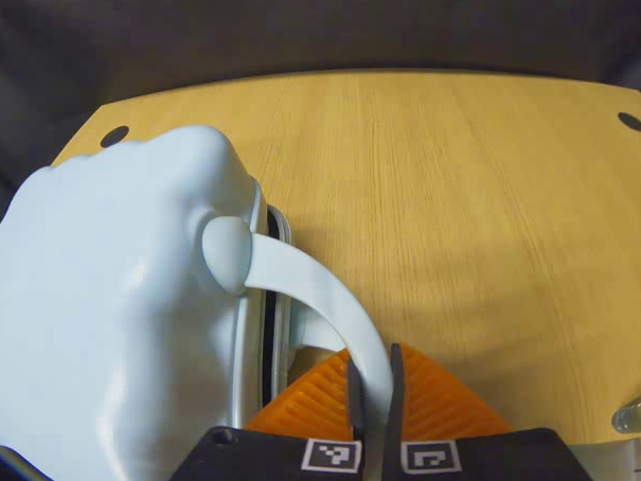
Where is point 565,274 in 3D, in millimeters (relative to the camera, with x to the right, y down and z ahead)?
(208, 39, 237)

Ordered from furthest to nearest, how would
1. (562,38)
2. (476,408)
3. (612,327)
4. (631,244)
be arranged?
(562,38) > (631,244) > (612,327) > (476,408)

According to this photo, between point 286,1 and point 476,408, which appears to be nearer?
point 476,408

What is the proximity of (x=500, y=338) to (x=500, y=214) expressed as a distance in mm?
135

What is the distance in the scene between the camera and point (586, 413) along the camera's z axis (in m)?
0.167

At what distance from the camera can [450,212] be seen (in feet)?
0.963

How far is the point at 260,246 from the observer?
14.7 cm

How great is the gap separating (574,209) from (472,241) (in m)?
0.128

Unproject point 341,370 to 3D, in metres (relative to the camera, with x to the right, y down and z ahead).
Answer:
(0.006, 0.057, 0.122)

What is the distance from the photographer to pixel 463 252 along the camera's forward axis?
0.269m

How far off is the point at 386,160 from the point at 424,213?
8.7 cm

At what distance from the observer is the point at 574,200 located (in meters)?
0.276

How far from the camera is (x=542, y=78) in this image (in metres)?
0.412

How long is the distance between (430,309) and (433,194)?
131mm

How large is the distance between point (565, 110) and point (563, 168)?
15.5cm

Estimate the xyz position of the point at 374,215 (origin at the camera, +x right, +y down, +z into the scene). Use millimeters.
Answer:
(49, -26, 305)

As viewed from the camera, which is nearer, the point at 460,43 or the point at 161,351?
the point at 161,351

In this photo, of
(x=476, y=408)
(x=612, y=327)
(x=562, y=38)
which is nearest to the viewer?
(x=476, y=408)

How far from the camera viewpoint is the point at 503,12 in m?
0.324

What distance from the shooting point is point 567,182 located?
291 mm

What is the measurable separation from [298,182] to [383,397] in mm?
270

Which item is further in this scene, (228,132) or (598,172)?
(228,132)

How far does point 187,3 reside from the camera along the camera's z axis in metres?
0.348
